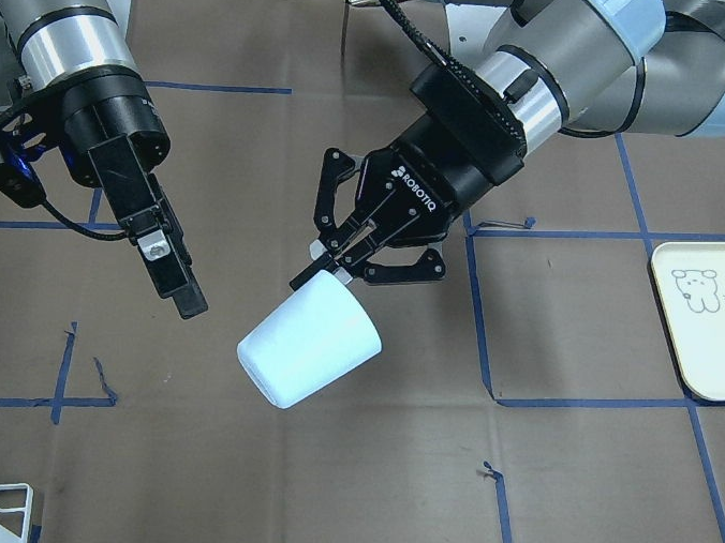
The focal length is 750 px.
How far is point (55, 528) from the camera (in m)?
0.770
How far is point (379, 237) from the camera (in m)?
0.538
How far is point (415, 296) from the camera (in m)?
0.933
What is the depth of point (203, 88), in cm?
108.5
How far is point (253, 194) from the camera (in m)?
0.993
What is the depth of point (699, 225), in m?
1.002
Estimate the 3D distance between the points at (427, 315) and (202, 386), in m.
0.283
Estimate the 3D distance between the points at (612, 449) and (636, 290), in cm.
21.9
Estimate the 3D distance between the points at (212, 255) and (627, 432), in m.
0.541
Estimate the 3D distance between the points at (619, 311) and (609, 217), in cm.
13.9
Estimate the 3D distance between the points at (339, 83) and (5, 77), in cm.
56.6
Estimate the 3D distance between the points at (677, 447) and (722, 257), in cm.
28.2
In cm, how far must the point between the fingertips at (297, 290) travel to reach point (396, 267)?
7.5
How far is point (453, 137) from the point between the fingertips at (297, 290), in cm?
15.7
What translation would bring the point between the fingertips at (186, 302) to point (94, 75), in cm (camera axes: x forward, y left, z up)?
-0.4, 6.3, 16.0
